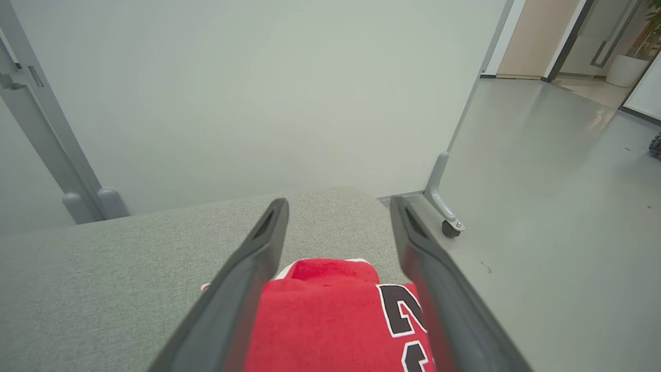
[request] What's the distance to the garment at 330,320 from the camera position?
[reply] 0.195 m
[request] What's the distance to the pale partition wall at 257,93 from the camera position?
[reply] 0.562 m
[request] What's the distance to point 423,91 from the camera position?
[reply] 0.723 m
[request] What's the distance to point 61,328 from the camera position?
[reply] 0.217 m
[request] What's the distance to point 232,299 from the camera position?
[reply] 0.067 m
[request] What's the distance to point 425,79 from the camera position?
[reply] 0.702 m
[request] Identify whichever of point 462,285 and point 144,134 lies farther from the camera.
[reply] point 144,134
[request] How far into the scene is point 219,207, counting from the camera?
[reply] 0.374 m
